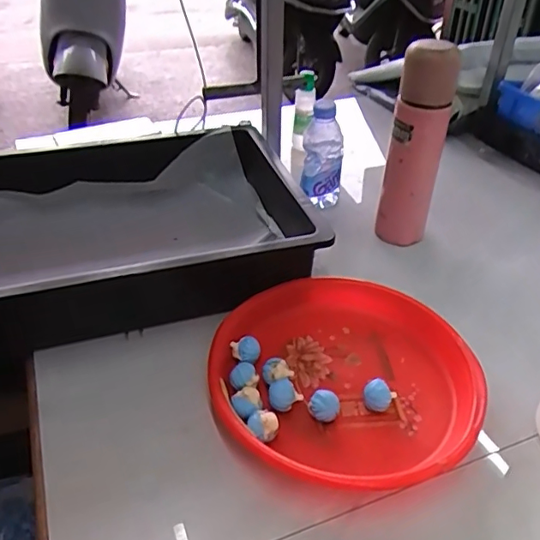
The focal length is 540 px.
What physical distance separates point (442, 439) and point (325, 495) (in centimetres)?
12.1

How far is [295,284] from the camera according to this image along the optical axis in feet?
1.991

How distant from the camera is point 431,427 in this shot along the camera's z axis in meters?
0.501

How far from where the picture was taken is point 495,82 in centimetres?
93.7

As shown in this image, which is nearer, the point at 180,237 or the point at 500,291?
the point at 500,291

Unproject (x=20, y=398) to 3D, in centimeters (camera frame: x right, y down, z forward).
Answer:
(-48.7, 25.0, 106.7)

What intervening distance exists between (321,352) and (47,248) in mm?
408

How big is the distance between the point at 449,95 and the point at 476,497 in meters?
0.422

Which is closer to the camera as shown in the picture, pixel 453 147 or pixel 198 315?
pixel 198 315

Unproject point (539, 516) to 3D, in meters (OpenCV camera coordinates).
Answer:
(0.219, 0.200, 0.440)

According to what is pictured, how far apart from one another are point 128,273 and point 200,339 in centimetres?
10.3

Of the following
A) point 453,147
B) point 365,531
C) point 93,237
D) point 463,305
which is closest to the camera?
point 365,531

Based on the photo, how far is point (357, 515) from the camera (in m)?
0.439

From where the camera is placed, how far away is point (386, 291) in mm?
594

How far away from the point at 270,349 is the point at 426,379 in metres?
0.161

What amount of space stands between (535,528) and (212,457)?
0.883 feet

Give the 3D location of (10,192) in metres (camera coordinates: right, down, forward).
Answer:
(-0.340, -0.102, 0.713)

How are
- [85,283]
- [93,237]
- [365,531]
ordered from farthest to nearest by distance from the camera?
[93,237]
[85,283]
[365,531]

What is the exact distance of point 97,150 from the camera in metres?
0.729

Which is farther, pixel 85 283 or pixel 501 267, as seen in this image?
pixel 501 267

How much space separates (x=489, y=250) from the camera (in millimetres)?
715

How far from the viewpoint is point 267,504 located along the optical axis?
1.466ft

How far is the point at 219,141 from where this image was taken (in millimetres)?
781
